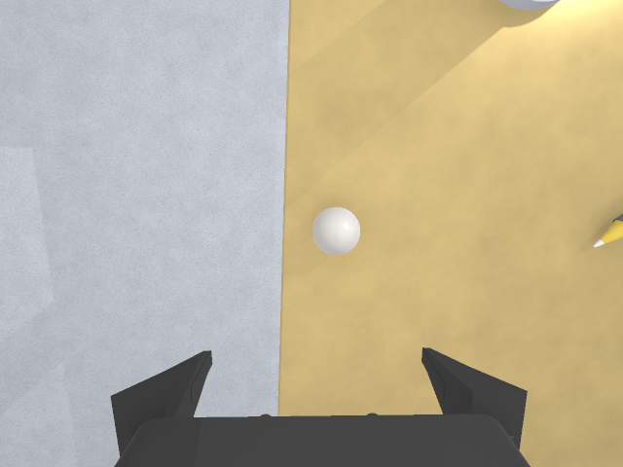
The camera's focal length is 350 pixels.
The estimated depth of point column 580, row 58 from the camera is 279 mm.
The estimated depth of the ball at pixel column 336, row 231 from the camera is 267 mm.
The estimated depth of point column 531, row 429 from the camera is 367 mm.
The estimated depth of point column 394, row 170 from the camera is 296 mm.
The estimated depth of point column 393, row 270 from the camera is 318 mm.
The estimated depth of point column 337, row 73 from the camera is 276 mm.
